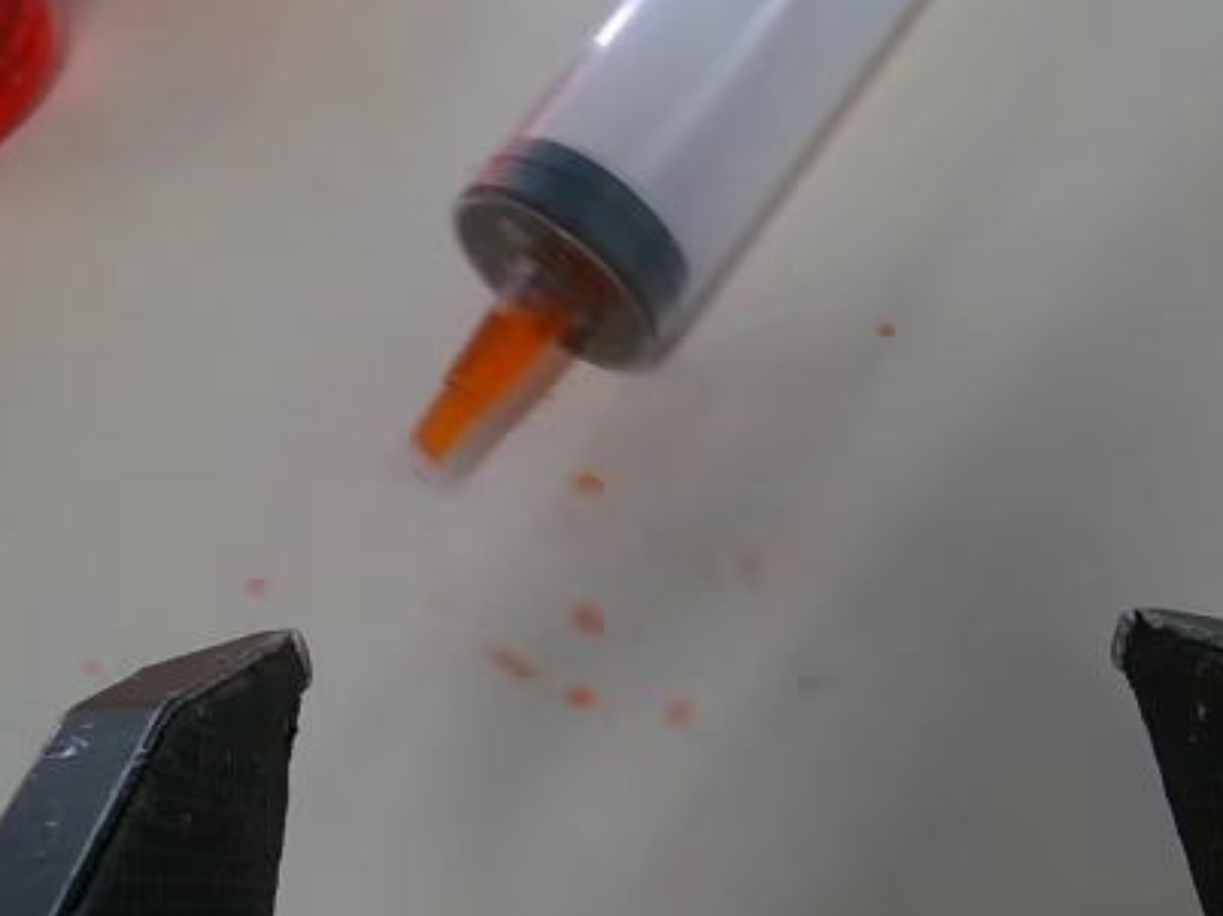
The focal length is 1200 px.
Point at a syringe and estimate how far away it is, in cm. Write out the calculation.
Position in the image: (608, 219)
Edges: (564, 74), (763, 218)
Apparent size = √((763 - 564)² + (218 - 74)²) = 246 px
True size ≈ 3.7 cm
Distance = focal length × true size / apparent size = 1200 × 3.7 / 246 = 18.0 cm
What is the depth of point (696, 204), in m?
0.173
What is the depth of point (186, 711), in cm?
7.7
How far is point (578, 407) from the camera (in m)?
0.193
